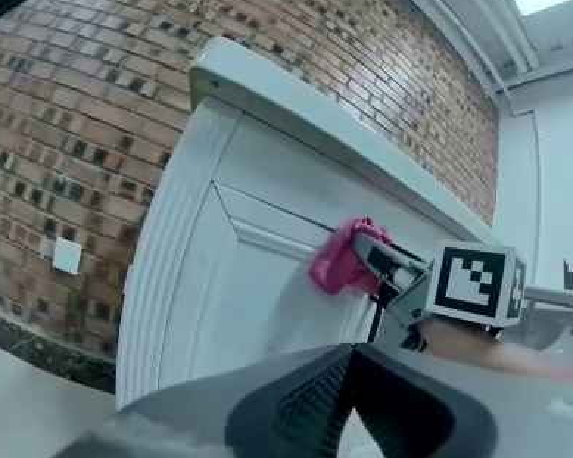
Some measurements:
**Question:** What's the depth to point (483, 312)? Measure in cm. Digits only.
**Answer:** 11.9

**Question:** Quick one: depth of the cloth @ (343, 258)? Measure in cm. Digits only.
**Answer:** 28.1

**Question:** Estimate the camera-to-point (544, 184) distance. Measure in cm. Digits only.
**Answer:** 96.9

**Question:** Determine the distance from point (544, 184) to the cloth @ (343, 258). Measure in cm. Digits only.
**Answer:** 203.0

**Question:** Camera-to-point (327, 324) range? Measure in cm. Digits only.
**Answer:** 30.1

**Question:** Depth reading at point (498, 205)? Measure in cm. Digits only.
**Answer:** 129.2

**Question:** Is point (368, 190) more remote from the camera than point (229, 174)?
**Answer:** yes

